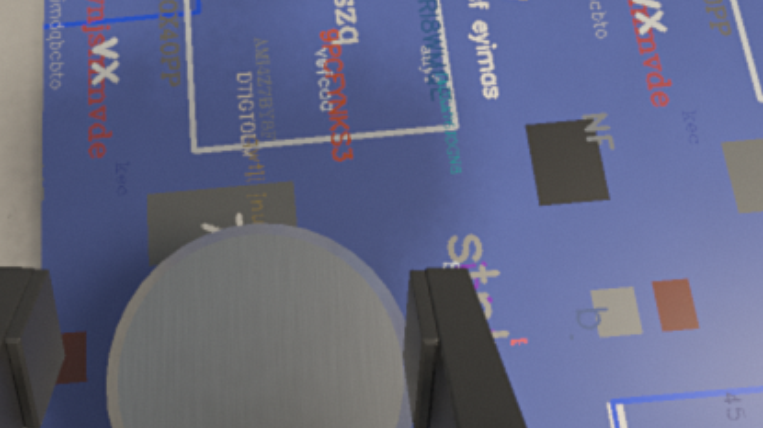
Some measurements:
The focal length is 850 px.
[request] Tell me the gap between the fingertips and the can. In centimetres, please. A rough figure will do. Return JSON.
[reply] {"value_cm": 11}
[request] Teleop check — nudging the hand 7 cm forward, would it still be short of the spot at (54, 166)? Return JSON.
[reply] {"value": true}
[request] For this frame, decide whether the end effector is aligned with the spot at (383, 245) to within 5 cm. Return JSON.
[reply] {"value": false}
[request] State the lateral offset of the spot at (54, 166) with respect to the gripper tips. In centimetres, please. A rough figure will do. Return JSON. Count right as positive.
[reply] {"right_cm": -7}
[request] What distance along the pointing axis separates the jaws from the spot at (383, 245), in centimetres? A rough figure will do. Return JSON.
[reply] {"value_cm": 13}
